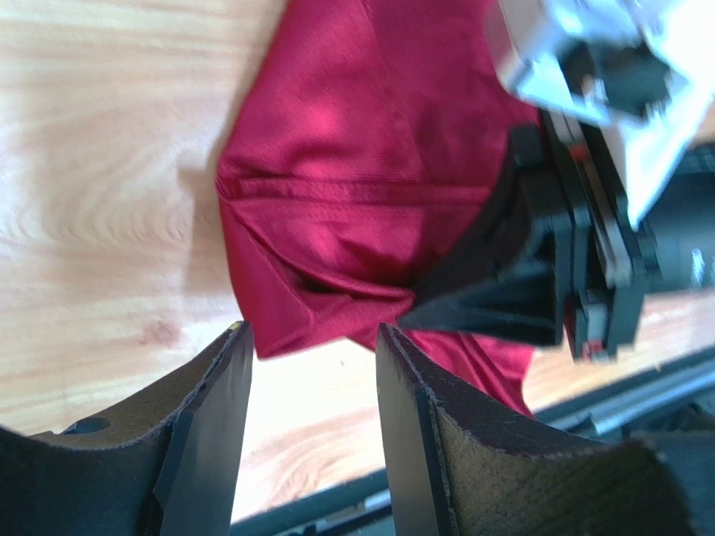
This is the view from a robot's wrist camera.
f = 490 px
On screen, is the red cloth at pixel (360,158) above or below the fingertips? In the frame, the red cloth at pixel (360,158) is above the fingertips.
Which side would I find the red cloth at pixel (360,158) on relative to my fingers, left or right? Right, I think.
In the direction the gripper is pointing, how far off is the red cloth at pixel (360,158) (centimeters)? Roughly 11.1 cm ahead of the tips.
